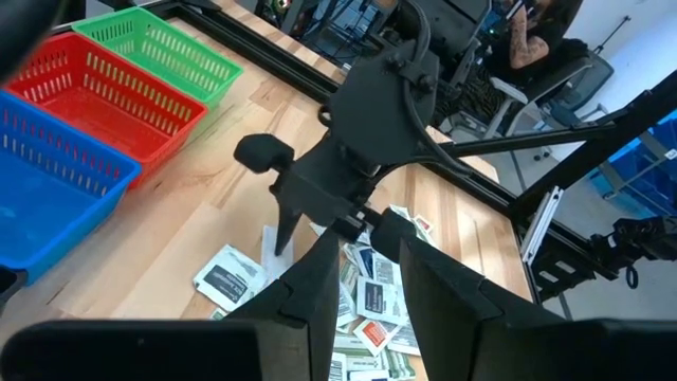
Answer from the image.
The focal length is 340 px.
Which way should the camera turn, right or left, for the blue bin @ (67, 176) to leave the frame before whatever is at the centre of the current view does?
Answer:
right
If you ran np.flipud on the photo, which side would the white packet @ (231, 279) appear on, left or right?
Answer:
left
